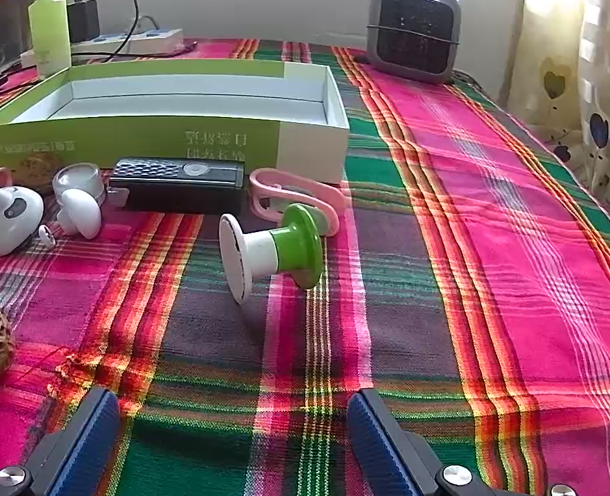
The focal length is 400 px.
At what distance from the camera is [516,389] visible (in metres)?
0.137

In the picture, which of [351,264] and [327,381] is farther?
[351,264]

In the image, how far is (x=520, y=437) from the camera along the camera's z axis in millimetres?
119

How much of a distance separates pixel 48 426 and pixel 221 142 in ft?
0.545

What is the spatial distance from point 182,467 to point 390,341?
88 millimetres

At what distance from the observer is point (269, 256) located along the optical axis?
0.140 meters

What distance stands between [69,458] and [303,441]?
0.069 meters

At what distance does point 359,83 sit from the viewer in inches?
16.75

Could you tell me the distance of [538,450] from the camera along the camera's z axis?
0.116 metres

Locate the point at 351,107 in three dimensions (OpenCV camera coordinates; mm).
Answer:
(46, -127, 347)

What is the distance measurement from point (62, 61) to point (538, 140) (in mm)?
579

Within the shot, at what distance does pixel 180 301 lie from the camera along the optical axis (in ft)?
0.491

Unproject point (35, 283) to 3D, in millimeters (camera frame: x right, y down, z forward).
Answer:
(-117, 13, 146)

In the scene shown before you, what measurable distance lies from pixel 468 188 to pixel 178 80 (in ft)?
0.831

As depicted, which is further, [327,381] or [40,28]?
[40,28]

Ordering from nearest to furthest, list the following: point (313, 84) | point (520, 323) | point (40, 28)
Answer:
1. point (520, 323)
2. point (313, 84)
3. point (40, 28)

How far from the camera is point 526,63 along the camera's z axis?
0.626 m

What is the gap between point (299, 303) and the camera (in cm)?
15.7

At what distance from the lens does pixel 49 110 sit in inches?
11.21

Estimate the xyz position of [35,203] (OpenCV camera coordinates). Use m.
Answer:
(-0.131, -0.026, 0.165)

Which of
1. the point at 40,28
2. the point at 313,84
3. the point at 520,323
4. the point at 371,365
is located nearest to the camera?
the point at 371,365

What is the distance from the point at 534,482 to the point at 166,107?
13.45 inches

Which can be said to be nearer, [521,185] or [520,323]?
[520,323]
